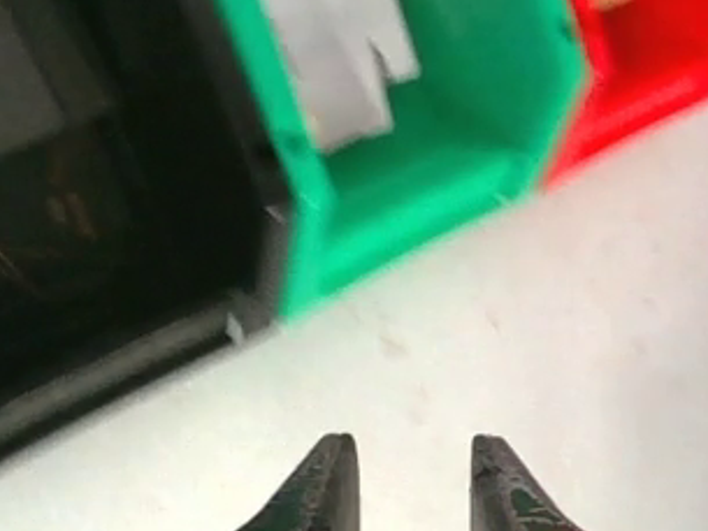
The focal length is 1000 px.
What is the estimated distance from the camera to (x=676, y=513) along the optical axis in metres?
0.470

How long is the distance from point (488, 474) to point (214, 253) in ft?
0.664

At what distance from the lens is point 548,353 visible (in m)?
0.430

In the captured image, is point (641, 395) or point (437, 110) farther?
point (641, 395)

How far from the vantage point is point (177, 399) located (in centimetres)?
34.3

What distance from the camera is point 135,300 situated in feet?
1.026

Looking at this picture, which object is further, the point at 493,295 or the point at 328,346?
the point at 493,295

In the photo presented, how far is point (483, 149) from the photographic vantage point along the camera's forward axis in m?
0.372

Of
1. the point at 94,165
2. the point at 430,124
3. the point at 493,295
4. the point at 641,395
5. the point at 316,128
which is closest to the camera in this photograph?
the point at 94,165

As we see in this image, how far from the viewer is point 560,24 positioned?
33.4 cm

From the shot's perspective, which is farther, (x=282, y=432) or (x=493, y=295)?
(x=493, y=295)

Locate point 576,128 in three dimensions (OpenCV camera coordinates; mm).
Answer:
(83, -50, 370)

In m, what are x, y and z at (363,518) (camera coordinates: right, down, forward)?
(0.004, 0.098, 0.380)

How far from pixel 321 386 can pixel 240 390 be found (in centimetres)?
3.3

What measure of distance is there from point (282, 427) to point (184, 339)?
0.073m

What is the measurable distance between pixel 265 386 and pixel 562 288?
0.148 meters

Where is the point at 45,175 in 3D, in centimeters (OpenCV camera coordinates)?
(-9.3, -2.7, 31.1)

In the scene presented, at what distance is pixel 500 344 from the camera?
416 mm

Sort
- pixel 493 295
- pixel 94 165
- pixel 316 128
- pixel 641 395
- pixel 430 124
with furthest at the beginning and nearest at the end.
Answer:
pixel 641 395
pixel 493 295
pixel 430 124
pixel 316 128
pixel 94 165

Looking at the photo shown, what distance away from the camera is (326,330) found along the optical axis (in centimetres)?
37.3

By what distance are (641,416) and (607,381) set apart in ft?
0.096

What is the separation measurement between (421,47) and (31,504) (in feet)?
0.701

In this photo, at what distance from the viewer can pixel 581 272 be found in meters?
0.441
